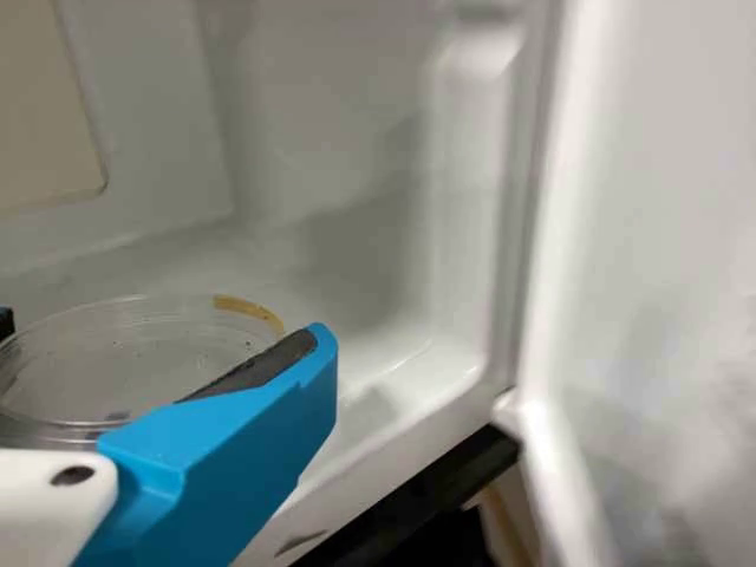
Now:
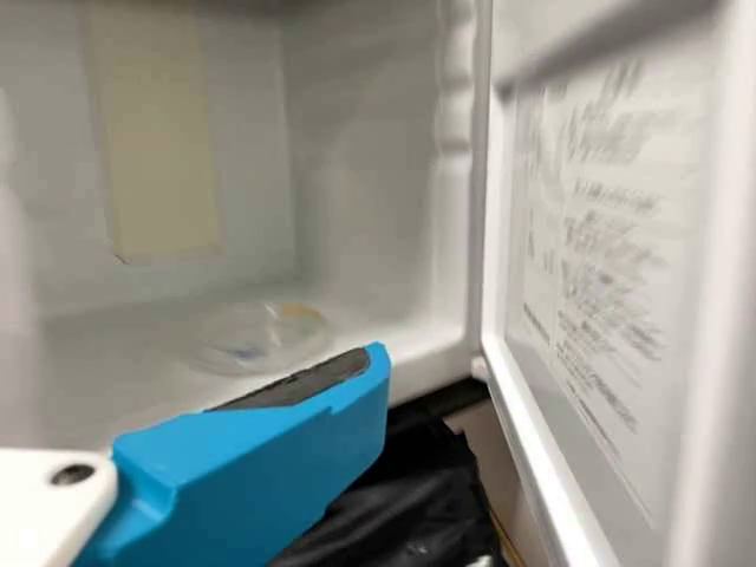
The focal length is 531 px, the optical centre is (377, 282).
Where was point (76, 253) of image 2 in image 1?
out of view
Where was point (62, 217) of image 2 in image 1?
out of view
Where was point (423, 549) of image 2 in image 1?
out of view
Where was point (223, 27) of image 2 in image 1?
out of view
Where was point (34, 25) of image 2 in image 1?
out of view
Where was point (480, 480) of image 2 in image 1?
out of view
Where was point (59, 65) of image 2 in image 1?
out of view
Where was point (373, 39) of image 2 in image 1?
out of view
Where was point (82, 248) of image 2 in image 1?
out of view
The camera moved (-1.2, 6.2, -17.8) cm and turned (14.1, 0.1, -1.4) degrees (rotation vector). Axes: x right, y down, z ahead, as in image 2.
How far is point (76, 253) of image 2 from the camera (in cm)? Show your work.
Match in image 1: out of view, so can't triangulate
Depth by eye ≈ 49.7 cm
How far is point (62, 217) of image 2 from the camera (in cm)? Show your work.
Match in image 1: out of view, so can't triangulate
Depth by eye ≈ 48.4 cm
